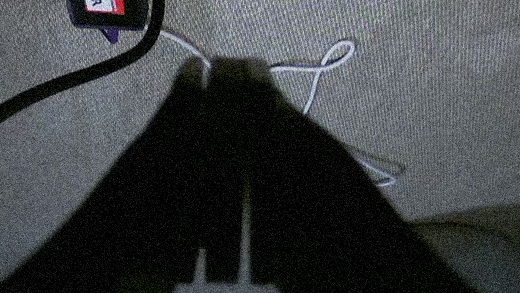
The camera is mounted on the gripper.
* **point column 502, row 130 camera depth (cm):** 102.9
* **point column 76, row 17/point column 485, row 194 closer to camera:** point column 76, row 17
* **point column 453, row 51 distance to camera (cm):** 87.2
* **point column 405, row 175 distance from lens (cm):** 111.5
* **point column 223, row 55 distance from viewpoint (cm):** 84.3
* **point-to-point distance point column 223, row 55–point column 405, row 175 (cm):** 50.8
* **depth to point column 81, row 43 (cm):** 83.1
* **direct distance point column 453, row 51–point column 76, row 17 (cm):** 60.2
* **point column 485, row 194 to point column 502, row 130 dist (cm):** 21.3
